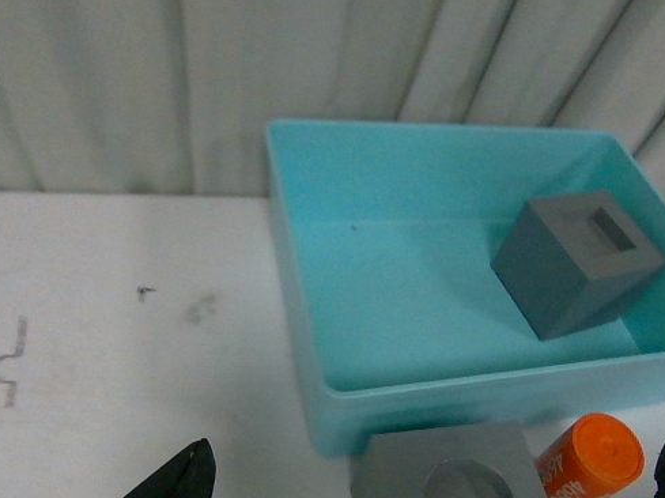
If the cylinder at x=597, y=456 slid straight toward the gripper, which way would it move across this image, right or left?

left

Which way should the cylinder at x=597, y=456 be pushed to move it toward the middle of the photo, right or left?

left

